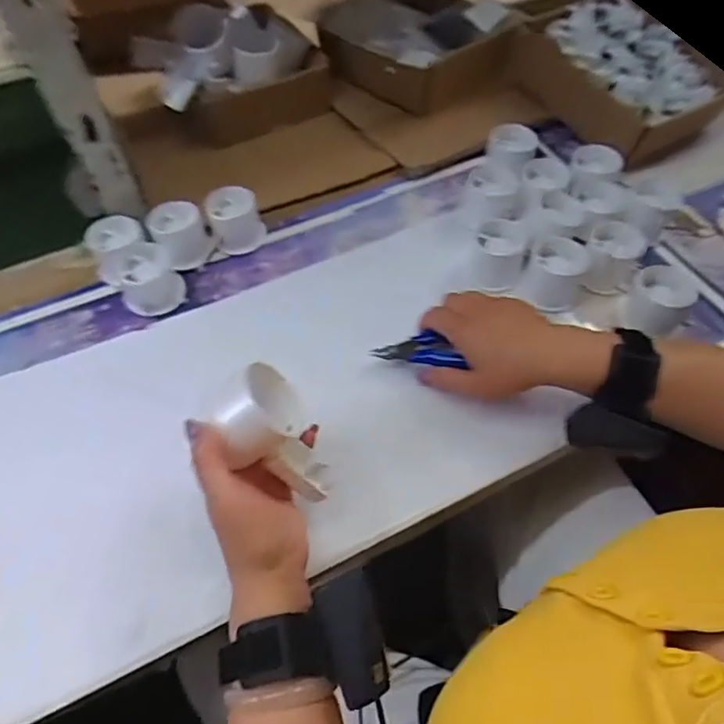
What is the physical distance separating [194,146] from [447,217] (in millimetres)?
350

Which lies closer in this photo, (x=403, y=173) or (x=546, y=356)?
(x=546, y=356)

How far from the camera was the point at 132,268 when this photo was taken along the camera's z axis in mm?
575

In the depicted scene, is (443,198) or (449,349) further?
(443,198)

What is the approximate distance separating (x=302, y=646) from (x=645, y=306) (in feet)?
1.386

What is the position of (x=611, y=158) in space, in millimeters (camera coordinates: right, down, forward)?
(273, -223, 622)

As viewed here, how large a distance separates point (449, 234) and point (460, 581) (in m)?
0.379

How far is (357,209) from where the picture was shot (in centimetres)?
65.3

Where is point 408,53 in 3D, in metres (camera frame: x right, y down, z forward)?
(0.061, -0.404, 0.743)

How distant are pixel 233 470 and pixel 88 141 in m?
0.349

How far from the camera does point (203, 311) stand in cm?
58.0

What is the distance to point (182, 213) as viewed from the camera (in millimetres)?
605

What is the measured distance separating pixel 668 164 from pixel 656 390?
1.253 feet

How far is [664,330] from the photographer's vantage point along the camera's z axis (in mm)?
531

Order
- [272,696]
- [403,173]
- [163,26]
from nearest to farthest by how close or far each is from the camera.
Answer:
[272,696] < [403,173] < [163,26]

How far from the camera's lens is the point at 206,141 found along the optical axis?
0.738 meters

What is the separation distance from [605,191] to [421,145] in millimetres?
264

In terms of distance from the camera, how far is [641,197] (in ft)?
1.934

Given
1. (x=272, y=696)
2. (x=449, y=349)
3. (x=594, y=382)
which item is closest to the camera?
(x=272, y=696)

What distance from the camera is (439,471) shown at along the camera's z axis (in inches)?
20.70

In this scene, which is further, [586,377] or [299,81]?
[299,81]

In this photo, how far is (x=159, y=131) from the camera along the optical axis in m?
0.710

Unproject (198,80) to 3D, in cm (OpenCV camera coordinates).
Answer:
(-20.1, -34.6, 69.8)
